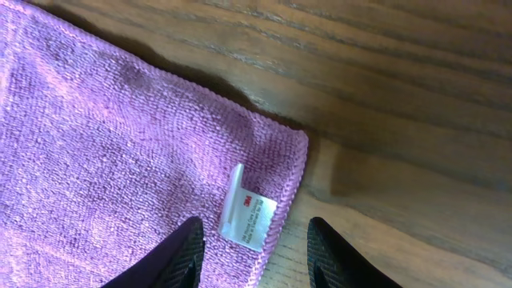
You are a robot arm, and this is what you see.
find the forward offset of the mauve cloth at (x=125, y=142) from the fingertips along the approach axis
3.9 centimetres.
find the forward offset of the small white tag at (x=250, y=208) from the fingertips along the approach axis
2.0 centimetres.
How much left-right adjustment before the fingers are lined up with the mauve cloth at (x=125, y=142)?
6.1 centimetres to the left.
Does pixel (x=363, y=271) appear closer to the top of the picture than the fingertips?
No.
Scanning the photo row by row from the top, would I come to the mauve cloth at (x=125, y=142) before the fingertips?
Yes.
